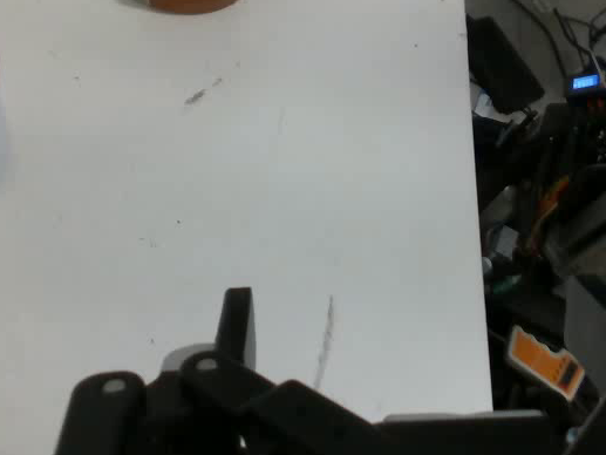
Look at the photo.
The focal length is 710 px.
Measure the surface at [233, 83] to the surface at [24, 79], straight line. (in centimeters) Answer in JSON.
Answer:
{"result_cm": 16}
The surface at [467, 12] — depth in centimeters? Answer in JSON.
Answer:
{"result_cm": 137}
So how far away from us is the surface at [233, 83] in this picture in centimeters? Answer in JSON.
Answer:
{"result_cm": 58}
need distance the surface at [506, 69] to the surface at [208, 169]
(in centimeters) Answer in JSON.
Answer:
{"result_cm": 92}
